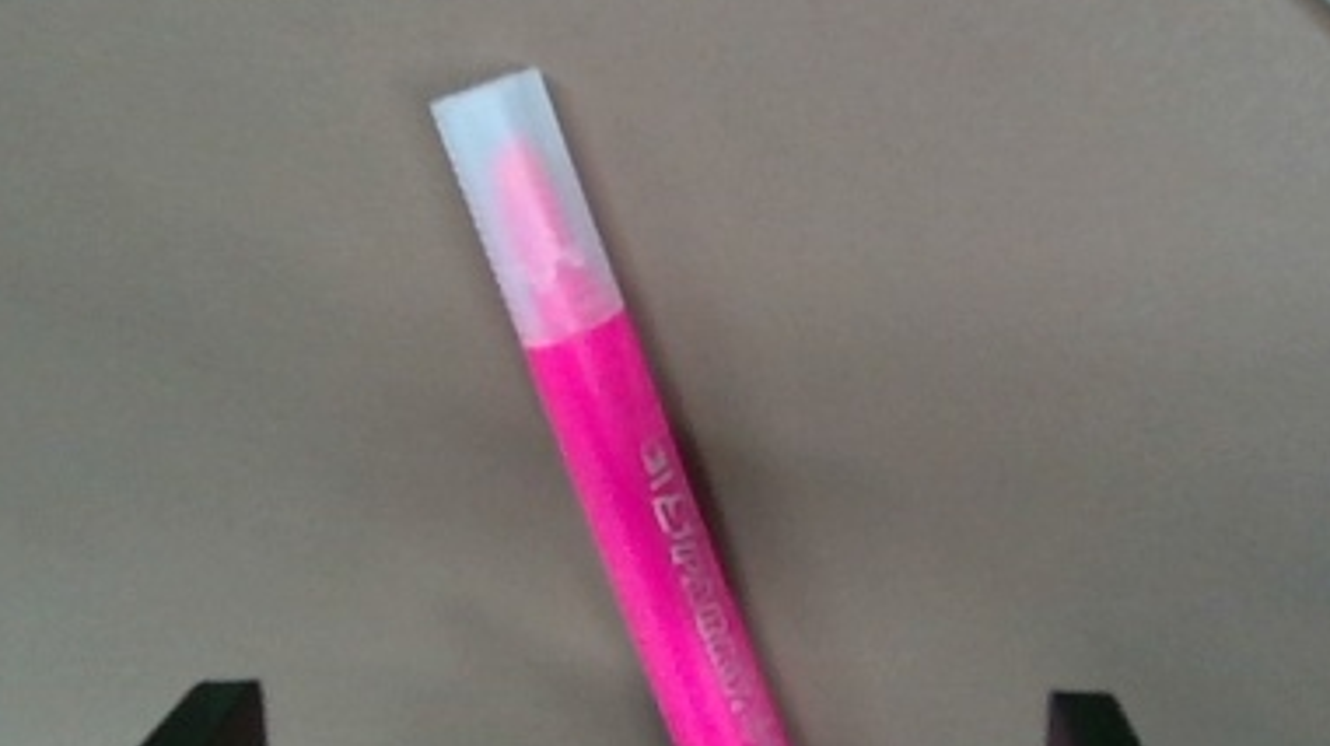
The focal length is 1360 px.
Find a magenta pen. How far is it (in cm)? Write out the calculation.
Location: (638, 544)
Endpoints: (589, 525), (693, 486)
Apparent span = √((693 - 589)² + (525 - 486)²) = 111 px
True span ≈ 1.5 cm
Distance from the camera = focal length × true span / apparent span = 1360 × 1.5 / 111 = 18.4 cm
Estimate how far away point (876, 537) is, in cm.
19.7
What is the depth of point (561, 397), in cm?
18.3
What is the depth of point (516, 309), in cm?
18.4
